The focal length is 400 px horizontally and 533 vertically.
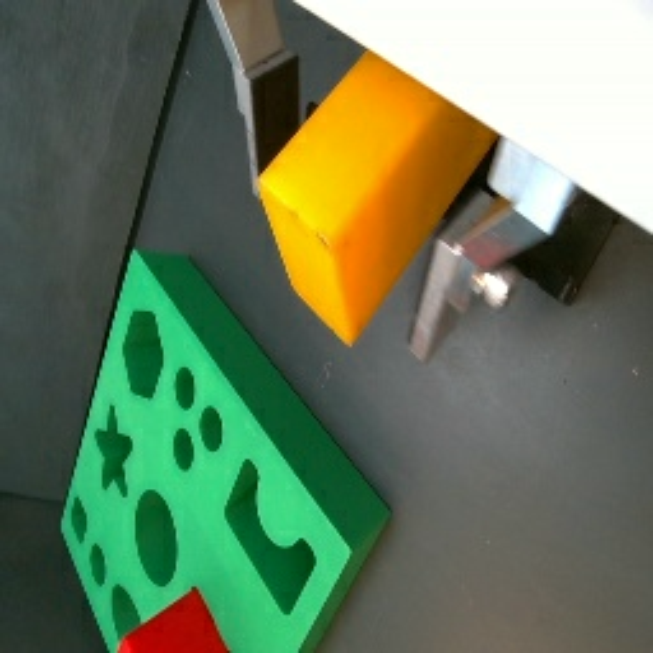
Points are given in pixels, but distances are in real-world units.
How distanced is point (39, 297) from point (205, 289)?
0.638 feet

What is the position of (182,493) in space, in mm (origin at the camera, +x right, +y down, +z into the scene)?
(-94, 85, 273)

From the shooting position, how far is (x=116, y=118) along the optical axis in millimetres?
345

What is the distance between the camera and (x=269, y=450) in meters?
0.228

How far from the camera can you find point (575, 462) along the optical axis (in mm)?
188

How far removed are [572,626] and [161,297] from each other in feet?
0.919

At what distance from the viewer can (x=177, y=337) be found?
27.4 centimetres

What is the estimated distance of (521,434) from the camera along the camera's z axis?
0.201 meters

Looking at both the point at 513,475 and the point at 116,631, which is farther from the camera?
the point at 116,631

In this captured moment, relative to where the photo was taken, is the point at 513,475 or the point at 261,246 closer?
the point at 513,475

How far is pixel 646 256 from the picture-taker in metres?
0.172

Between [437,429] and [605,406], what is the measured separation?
3.14 inches

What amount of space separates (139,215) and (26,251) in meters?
0.104

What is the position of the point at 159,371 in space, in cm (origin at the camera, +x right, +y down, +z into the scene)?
(-13.1, 2.6, 32.8)

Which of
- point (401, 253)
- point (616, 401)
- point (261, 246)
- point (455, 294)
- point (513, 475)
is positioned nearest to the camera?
point (455, 294)

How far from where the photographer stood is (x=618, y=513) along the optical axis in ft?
0.586

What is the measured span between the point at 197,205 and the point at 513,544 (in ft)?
0.953

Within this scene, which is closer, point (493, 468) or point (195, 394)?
point (493, 468)

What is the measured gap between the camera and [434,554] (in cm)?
22.6

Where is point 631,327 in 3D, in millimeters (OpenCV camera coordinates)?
(139, 0, 175)

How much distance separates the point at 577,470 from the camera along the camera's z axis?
18.7 cm

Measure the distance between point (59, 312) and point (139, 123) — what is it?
164 millimetres

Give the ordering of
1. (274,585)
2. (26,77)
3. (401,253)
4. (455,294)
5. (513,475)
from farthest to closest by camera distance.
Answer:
(26,77) → (274,585) → (513,475) → (401,253) → (455,294)
